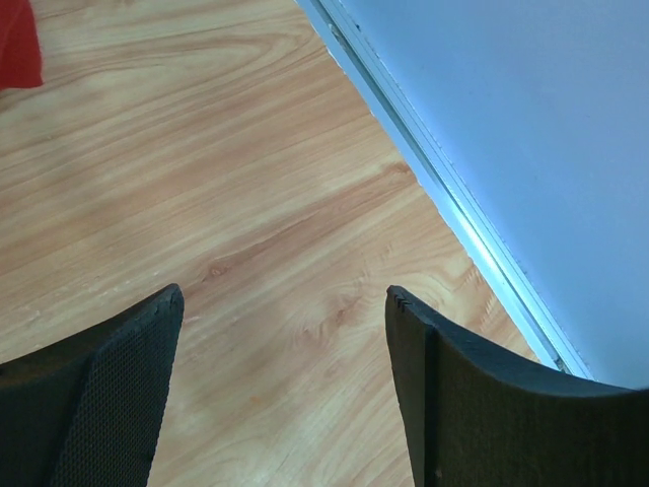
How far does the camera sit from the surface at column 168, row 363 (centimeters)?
The depth of the surface at column 168, row 363 is 13.3 centimeters.
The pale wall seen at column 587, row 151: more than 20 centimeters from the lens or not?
yes
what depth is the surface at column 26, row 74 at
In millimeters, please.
Along the camera's viewing axis, the surface at column 26, row 74 is 121 millimeters out.
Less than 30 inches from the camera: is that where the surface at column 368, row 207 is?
yes
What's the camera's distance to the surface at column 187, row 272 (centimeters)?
Measured from the camera, the surface at column 187, row 272 is 21.2 centimeters away.
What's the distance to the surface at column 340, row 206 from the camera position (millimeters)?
The surface at column 340, row 206 has a depth from the camera of 260 millimeters.
